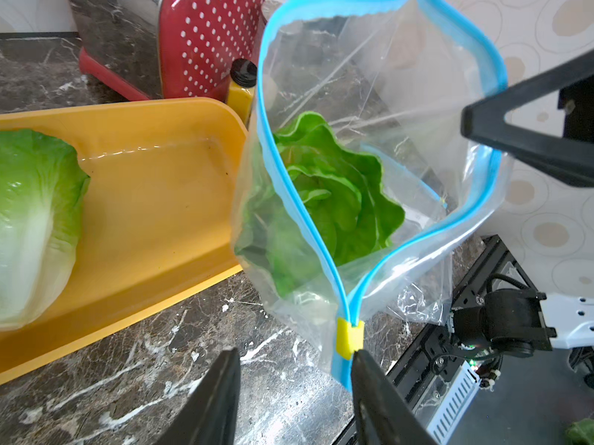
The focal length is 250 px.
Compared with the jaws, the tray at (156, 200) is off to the left.
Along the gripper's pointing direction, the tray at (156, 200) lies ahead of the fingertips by 272 mm.
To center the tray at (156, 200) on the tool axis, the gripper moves 198 mm left and 48 mm down.
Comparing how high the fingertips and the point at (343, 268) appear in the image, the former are lower.
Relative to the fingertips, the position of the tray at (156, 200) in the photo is higher.
